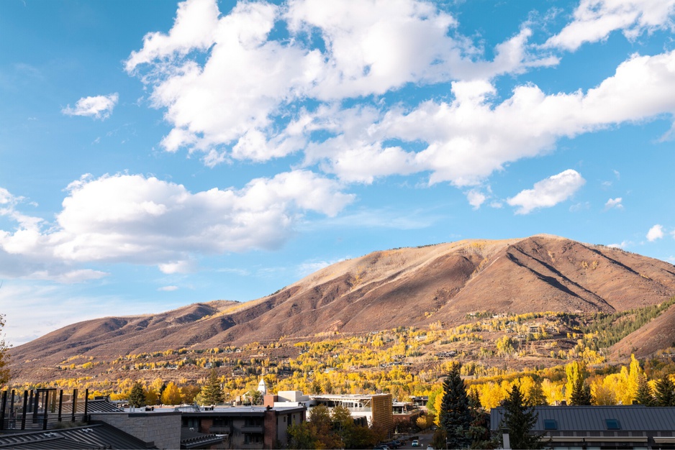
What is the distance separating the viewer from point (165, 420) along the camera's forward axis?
127 feet

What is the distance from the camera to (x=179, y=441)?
39.8m

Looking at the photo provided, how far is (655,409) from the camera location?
60438 mm

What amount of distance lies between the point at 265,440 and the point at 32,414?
42.3m

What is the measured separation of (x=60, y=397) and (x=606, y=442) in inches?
2126

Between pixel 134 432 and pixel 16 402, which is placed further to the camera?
pixel 16 402

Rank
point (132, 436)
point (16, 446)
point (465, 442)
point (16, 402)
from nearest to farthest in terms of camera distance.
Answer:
point (16, 446), point (132, 436), point (16, 402), point (465, 442)

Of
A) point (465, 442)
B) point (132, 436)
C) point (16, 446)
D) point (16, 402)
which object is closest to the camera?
point (16, 446)

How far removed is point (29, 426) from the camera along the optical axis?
35.6 meters

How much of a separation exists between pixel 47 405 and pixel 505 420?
3294 centimetres

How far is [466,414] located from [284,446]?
26.5 m

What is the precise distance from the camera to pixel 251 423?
76312mm

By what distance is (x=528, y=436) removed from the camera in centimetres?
3981

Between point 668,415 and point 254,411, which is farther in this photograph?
point 254,411

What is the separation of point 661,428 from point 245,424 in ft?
168

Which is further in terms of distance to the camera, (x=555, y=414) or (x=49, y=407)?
(x=555, y=414)

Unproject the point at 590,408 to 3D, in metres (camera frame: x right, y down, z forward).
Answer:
(29.24, 21.26, 62.81)

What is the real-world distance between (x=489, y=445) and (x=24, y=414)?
31.1m

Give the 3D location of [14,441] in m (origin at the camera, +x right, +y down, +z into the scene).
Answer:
(-16.65, 11.19, 28.03)

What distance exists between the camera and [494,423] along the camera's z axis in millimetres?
63906

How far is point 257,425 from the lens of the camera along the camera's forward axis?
75.9 meters

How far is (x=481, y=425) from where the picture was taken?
44750 mm

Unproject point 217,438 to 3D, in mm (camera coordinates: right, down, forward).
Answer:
(-10612, 18898, 48125)
